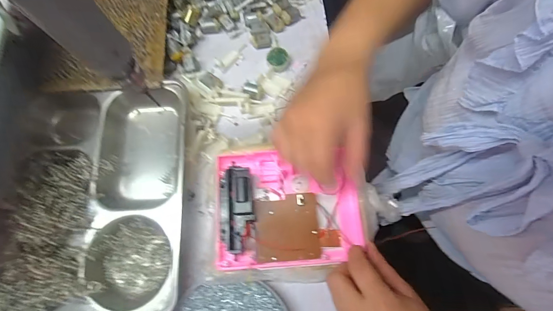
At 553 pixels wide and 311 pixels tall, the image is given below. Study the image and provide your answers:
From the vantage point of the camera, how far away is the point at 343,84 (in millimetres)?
258

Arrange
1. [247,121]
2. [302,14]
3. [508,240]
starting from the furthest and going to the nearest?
1. [302,14]
2. [247,121]
3. [508,240]

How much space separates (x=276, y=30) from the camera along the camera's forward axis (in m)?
0.45

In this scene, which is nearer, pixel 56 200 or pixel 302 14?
pixel 56 200

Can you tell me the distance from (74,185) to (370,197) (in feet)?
1.15

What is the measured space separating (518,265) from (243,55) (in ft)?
1.33

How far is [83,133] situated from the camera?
41.5 centimetres

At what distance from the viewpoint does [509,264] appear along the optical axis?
0.805 feet

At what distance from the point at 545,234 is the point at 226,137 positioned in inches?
13.29

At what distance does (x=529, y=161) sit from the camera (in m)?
0.20

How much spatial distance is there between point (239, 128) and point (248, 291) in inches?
8.28

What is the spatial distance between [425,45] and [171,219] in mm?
722

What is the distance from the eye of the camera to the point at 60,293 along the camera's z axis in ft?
0.98

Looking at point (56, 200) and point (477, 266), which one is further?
point (56, 200)

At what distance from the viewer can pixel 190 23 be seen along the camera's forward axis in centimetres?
44.0

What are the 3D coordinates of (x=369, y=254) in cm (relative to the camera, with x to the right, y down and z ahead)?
(10.2, 10.9, 31.9)

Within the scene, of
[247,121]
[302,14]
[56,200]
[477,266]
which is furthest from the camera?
[302,14]

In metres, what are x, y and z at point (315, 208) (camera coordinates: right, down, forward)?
(0.046, 0.063, 0.340)

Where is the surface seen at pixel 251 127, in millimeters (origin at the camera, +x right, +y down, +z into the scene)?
(-36, -39, 409)

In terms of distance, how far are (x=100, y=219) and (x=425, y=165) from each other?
36.8cm

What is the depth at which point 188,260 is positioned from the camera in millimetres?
349

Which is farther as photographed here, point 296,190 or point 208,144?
point 208,144

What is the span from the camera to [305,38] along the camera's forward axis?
456mm
